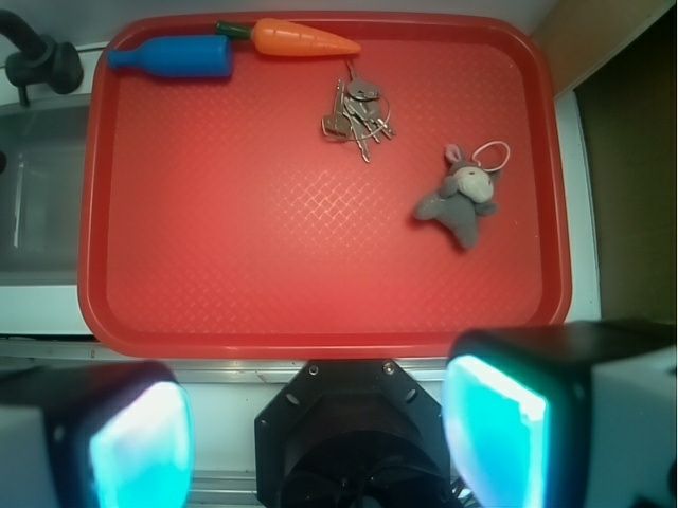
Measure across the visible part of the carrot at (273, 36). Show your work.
Actual size ≈ 12.5 cm
Edge pixels: (216, 28), (360, 50)
Size in pixels = √((360 - 216)² + (50 - 28)²) = 146 px
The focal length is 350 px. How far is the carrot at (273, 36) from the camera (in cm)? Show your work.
Distance = focal length × actual size / size in pixels = 350 × 12.5 / 146 = 30.0 cm
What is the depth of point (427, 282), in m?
0.29
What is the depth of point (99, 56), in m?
0.31
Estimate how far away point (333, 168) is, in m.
0.30
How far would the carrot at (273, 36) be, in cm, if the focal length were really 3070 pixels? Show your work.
Distance = focal length × actual size / size in pixels = 3070 × 12.5 / 146 = 262.8 cm
